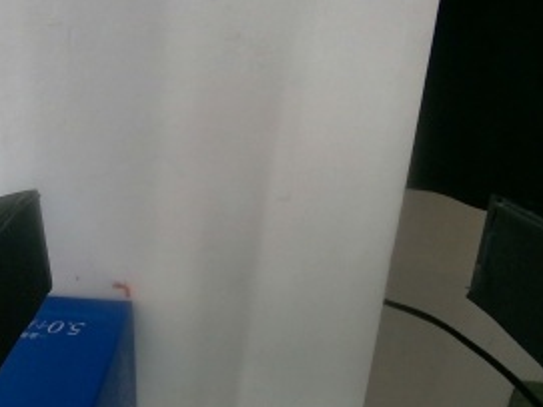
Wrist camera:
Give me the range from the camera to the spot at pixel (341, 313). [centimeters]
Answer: 25.2
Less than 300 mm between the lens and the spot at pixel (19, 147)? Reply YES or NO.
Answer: YES.
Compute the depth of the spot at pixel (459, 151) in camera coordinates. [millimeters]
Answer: 361
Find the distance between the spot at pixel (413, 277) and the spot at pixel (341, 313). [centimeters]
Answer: 83.9
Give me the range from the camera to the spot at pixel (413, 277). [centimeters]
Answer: 103.7
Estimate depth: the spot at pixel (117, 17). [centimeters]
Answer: 18.8
